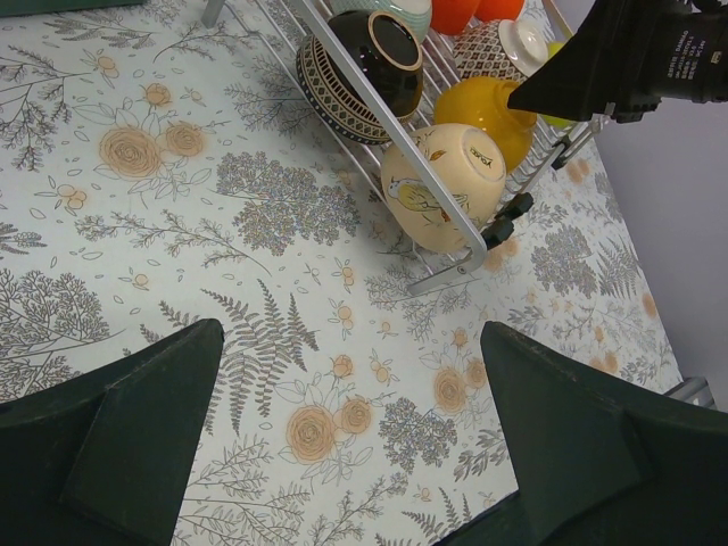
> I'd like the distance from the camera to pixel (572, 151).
Pixel (572, 151) sits about 55.1 cm away.
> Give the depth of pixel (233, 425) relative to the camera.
Somewhere near 29.6 cm.
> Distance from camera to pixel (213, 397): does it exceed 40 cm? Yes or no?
No.
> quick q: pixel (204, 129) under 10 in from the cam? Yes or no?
No.
